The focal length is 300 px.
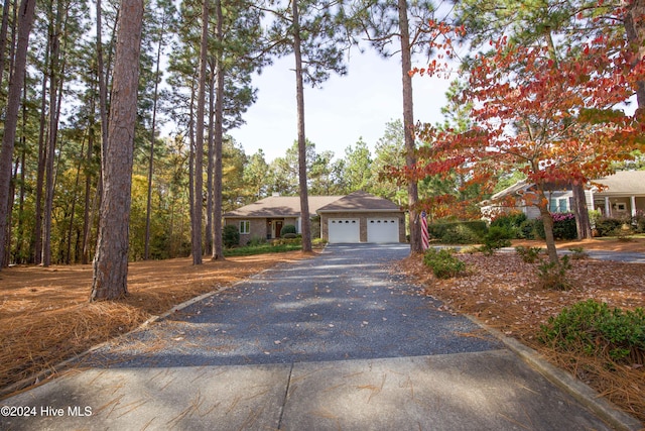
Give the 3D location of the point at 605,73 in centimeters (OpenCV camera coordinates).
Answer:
(377, -190, 401)

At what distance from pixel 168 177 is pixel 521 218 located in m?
28.5

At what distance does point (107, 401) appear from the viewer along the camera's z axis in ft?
6.34

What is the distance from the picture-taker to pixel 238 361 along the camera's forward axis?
243 centimetres

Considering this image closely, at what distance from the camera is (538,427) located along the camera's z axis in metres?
1.62

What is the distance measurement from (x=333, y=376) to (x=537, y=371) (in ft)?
4.87

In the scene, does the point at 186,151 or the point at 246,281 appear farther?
the point at 186,151

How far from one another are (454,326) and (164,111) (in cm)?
1926

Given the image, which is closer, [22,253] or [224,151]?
[22,253]

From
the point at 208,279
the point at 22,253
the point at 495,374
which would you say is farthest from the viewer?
the point at 22,253

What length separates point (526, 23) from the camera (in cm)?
690

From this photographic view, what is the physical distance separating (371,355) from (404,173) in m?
3.72

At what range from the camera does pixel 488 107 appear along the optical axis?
4973 mm

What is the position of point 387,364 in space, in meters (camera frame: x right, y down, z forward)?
(0.50, 1.15, 2.32)

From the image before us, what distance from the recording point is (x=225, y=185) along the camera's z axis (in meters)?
28.6

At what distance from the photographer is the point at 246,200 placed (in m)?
34.8

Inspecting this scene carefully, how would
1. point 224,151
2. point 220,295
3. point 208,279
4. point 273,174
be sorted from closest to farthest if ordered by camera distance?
point 220,295
point 208,279
point 224,151
point 273,174

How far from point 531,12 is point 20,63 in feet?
41.6

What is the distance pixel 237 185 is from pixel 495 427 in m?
30.8

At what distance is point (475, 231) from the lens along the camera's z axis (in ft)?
60.6

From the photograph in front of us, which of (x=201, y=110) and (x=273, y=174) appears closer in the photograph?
(x=201, y=110)

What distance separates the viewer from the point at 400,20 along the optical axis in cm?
947

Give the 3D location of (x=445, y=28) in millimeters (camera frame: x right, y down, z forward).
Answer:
(2014, -3042, 4902)
